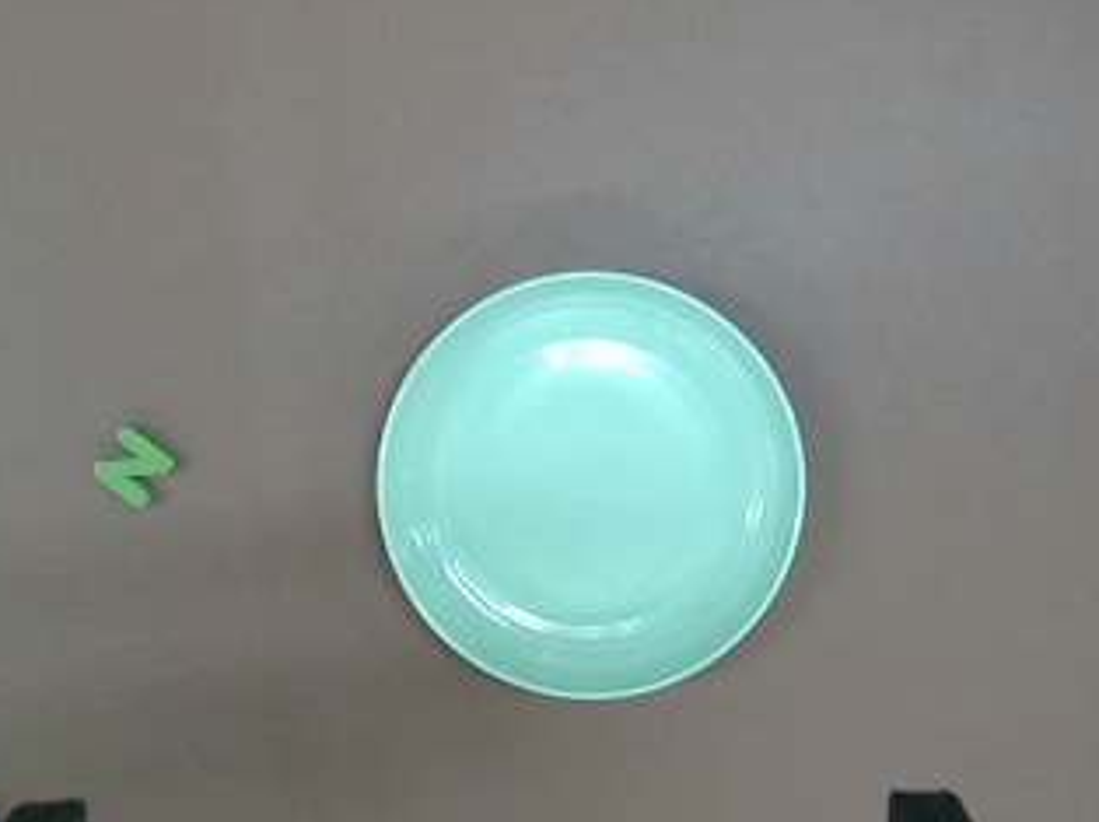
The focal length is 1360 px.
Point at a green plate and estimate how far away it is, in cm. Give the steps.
Position in the image: (589, 484)
Endpoints: (376, 486), (806, 486)
Size in pixels = 806 - 376 = 430 px
Actual size ≈ 20.0 cm
Depth = focal length · actual size / size in pixels = 1360 · 20.0 / 430 = 63.3 cm
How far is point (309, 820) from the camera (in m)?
0.651
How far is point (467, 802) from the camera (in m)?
0.650
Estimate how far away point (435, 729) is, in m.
0.651
